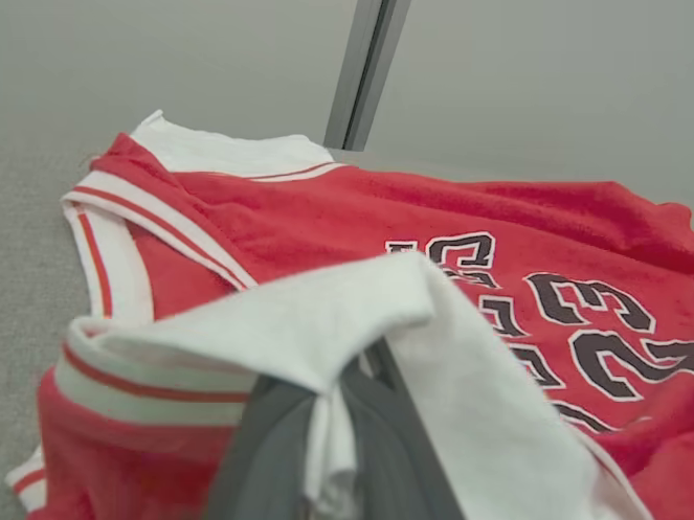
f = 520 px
Quick one: the spot at (64, 177) nearer the lens than the spot at (692, 127)?
1. No 2. Yes

2

If I'm looking through this camera, how far away is the spot at (450, 48)?
1. 68.6 cm 2. 34.6 cm

1

I want to know how far the spot at (25, 461) is from the spot at (692, 127).
1. 47.5 cm 2. 101.3 cm

2

In this picture, how far from the camera is the spot at (382, 512)?
1. 3.8 cm 2. 2.4 cm 3. 6.2 cm

3

which is nearer, the spot at (114, 510) or the spot at (1, 404)
1. the spot at (1, 404) 2. the spot at (114, 510)

2

how far the spot at (450, 48) from the spot at (382, 512)
1. 71.0 cm 2. 148.7 cm 3. 33.9 cm

1

